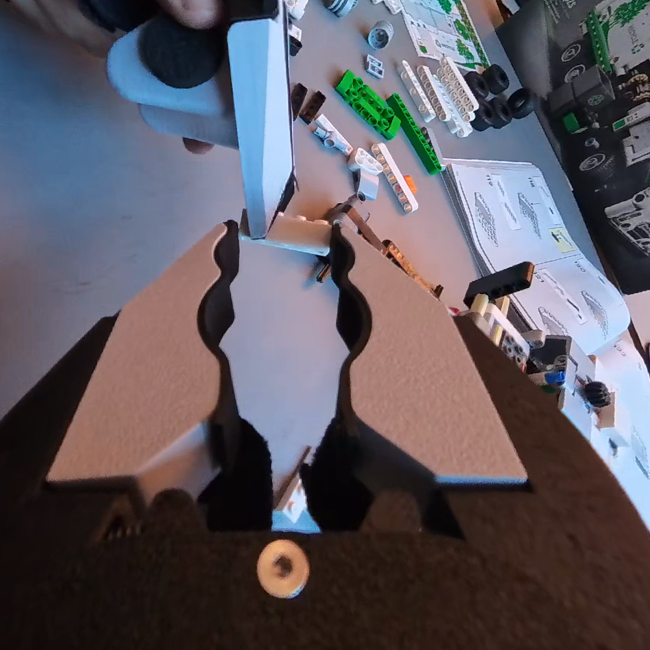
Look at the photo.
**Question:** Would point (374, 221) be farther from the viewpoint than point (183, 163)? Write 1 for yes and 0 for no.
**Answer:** 1

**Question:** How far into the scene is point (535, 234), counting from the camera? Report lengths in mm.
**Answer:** 409 millimeters

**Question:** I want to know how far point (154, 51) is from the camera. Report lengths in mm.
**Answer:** 121 millimeters

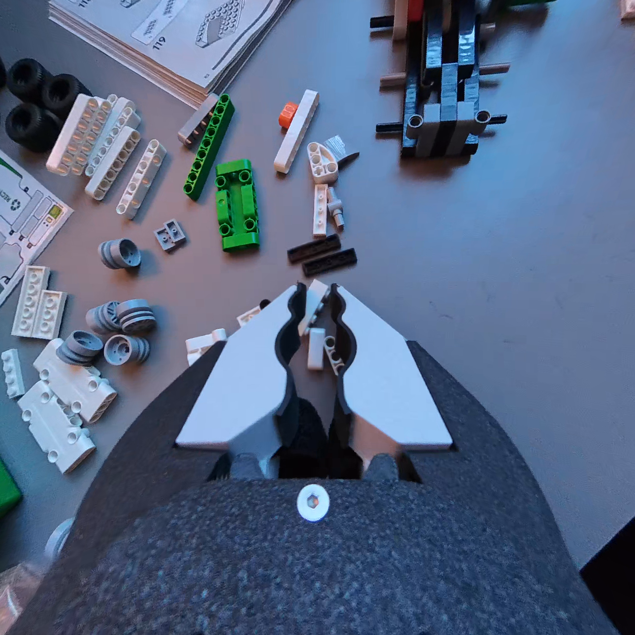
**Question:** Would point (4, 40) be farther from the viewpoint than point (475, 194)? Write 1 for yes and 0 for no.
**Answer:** 1

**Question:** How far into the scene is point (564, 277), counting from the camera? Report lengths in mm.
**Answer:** 139 millimeters

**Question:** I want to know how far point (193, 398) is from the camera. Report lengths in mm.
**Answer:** 75 millimeters

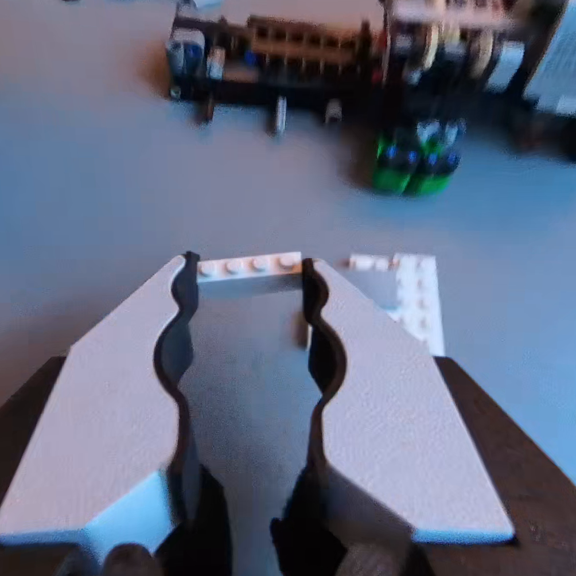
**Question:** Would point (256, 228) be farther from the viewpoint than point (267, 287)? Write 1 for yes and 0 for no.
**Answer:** 1

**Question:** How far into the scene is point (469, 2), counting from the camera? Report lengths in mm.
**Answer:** 190 millimeters

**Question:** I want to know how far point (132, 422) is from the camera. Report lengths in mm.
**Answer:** 76 millimeters

